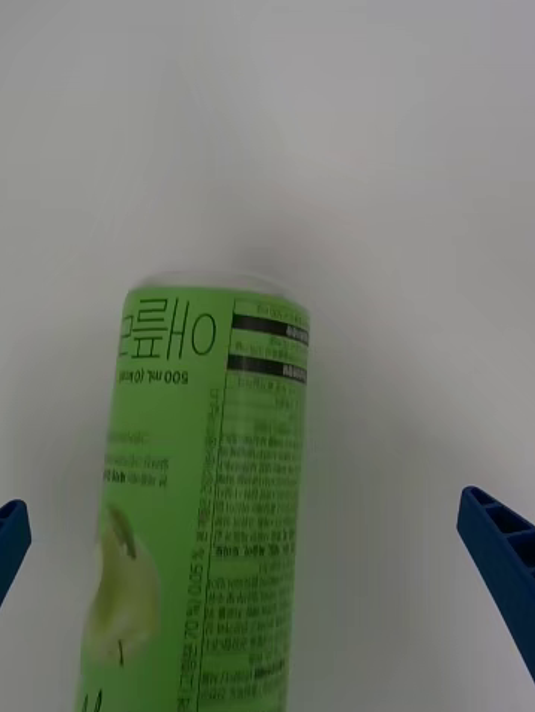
i need the depth for the surface at (x=420, y=102)
=> around 9.8 in
Can you estimate how far the surface at (x=130, y=167) is from the bottle at (x=197, y=535)?
=> around 6.7 in
Which lies at a shorter distance from the camera: the surface at (x=130, y=167) or the bottle at (x=197, y=535)?
=> the bottle at (x=197, y=535)
Give the 3D distance separating the surface at (x=236, y=157) and the surface at (x=280, y=97).
=> around 1.4 in
How far does the surface at (x=280, y=97) lie from the point of view of this shot?
=> around 10.1 in
What's the distance to the surface at (x=263, y=224) from the camera position?
=> around 9.6 in
